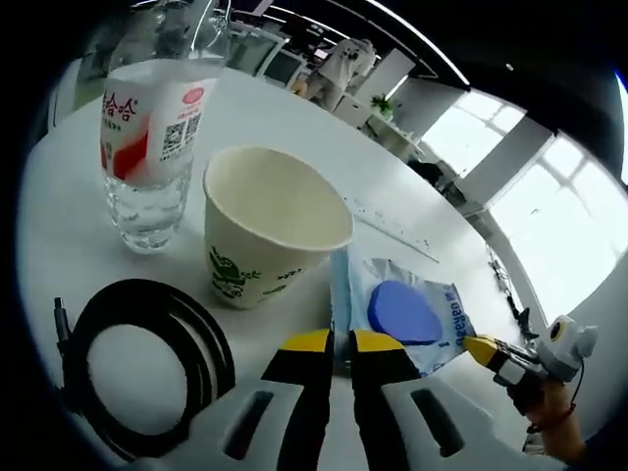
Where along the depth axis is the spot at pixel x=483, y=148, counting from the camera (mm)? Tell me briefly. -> The distance between the lens and the spot at pixel x=483, y=148 is 2376 millimeters.
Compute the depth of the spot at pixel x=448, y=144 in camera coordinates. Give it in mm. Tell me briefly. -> The spot at pixel x=448, y=144 lies at roughly 3029 millimeters from the camera.
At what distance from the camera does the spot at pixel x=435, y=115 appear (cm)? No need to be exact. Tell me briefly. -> In camera coordinates, the spot at pixel x=435, y=115 has a depth of 344 centimeters.
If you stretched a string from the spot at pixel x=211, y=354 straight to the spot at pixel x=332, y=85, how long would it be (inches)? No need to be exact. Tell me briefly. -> Straight-line distance, the spot at pixel x=211, y=354 to the spot at pixel x=332, y=85: 97 inches.
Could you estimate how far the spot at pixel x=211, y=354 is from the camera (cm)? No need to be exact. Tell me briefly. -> The range from the camera to the spot at pixel x=211, y=354 is 9 centimeters.
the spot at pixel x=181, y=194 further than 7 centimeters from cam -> yes
